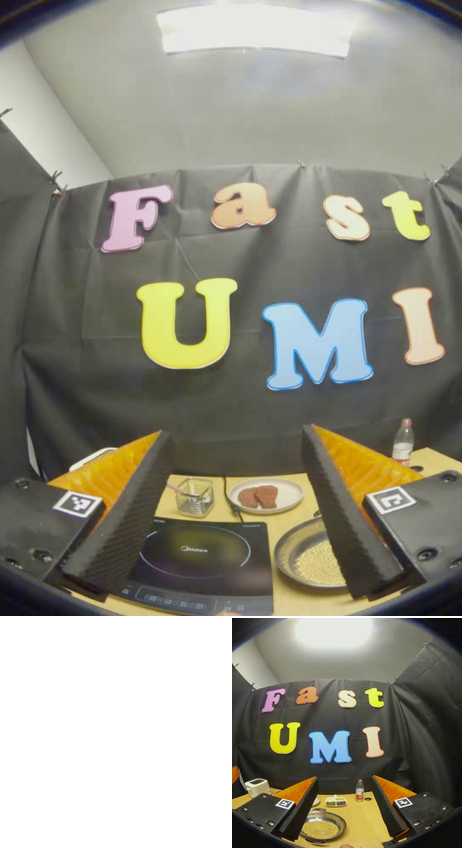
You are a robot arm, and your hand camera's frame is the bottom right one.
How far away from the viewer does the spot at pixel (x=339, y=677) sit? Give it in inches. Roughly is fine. 86 in.
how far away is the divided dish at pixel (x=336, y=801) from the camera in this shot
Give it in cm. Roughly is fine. 61 cm.
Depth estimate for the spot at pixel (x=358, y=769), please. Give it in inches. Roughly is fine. 32 in.
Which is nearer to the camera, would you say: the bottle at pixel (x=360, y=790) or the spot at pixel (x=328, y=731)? The bottle at pixel (x=360, y=790).
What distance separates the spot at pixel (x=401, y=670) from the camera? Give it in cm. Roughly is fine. 169 cm.
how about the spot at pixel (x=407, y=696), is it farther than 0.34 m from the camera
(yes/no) Yes.
